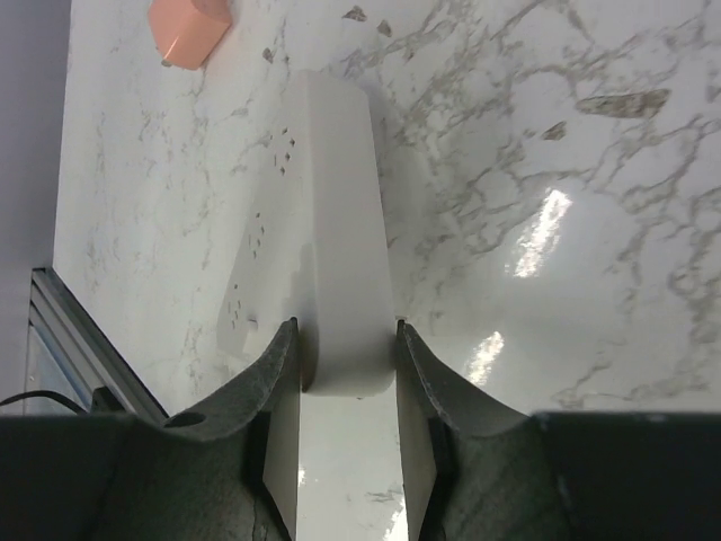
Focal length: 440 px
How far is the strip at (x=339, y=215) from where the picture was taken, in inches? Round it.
6 in
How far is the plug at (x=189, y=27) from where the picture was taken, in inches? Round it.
10 in
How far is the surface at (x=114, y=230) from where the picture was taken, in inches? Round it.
15 in
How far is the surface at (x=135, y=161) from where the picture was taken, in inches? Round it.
14 in
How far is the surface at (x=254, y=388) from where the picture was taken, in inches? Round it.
4 in
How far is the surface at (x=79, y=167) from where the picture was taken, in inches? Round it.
17 in
